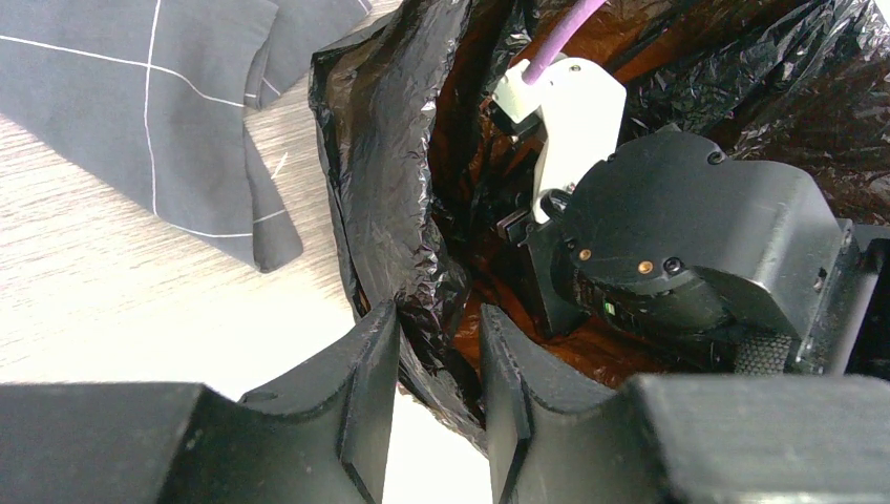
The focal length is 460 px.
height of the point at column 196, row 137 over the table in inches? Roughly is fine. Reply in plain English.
Its height is 1 inch.

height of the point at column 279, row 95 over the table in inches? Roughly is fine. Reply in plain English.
It's 0 inches up.

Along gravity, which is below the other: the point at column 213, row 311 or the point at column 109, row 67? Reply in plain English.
It's the point at column 213, row 311.

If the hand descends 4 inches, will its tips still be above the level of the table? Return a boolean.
true

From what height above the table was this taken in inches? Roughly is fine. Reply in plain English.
The camera is at 14 inches.

